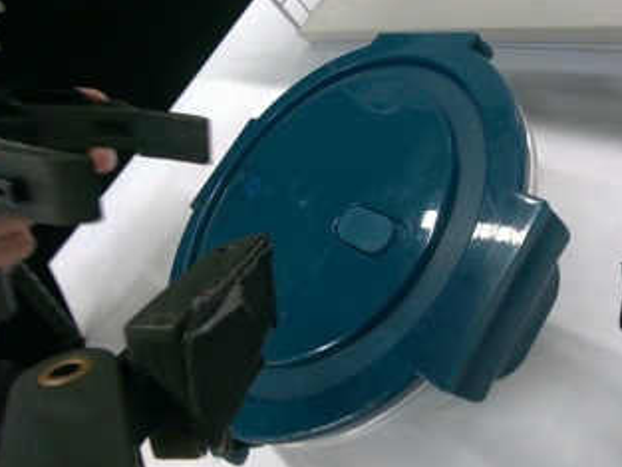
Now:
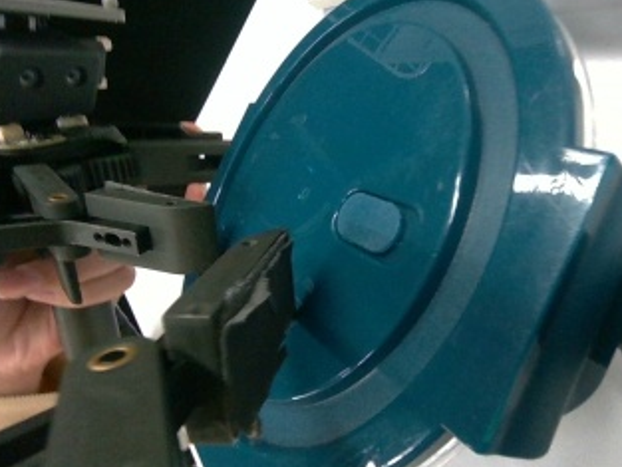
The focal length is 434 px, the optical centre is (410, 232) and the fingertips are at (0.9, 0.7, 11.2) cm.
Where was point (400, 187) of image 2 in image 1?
[393, 205]
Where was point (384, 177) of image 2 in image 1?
[380, 197]
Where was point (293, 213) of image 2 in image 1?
[294, 218]
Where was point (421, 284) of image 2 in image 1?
[403, 277]
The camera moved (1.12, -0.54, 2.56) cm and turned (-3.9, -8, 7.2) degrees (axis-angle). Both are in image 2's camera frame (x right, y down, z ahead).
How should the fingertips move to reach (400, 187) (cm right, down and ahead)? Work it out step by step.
In image 1: (393, 205)
Lens distortion: small
With the camera's turn undone = (393, 205) rotated by (3.9, 8, -7.2) degrees = (449, 174)
Disparity in x = 449 − 400 = 49 px
Pixels from centre = 449 − 410 = 39 px
Depth = (focal length × move right − pixels from centre × move ahead) / disparity = (434 × 1.12 − 39 × 2.56) / 49 = (486.08 − 99.84) / 49 = 386.24 / 49 = 7.9 cm
Right of the camera = (x − centre x) × depth / focal length = (400 − 410) × 7.9 / 434 = -0.2 cm
Down from the camera = (y − centre y) × depth / focal length = (187 − 232) × 7.9 / 434 = -0.8 cm
From the fingertips = (right, down, depth) − fingertips = (-0.2, -0.8, 7.9) − (0.9, 0.7, 11.2) = (-1.1, -1.5, -3.3) cm
Would closing now pinch that exact spot? no
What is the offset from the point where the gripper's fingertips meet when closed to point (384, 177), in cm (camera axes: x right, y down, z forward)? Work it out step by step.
In image 1: (380, 197)
Lens distortion: small
With the camera's turn undone = (380, 197) rotated by (3.9, 8, -7.2) degrees = (435, 167)
Disparity in x = 435 − 384 = 51 px
Pixels from centre = 435 − 410 = 25 px
Depth = (focal length × move right − pixels from centre × move ahead) / disparity = (434 × 1.12 − 25 × 2.56) / 51 = (486.08 − 64) / 51 = 422.08 / 51 = 8.3 cm
Right of the camera = (x − centre x) × depth / focal length = (384 − 410) × 8.3 / 434 = -0.5 cm
Down from the camera = (y − centre y) × depth / focal length = (177 − 232) × 8.3 / 434 = -1.1 cm
From the fingertips = (right, down, depth) − fingertips = (-0.5, -1.1, 8.3) − (0.9, 0.7, 11.2) = (-1.4, -1.8, -2.9) cm
Would closing now pinch that exact spot? no
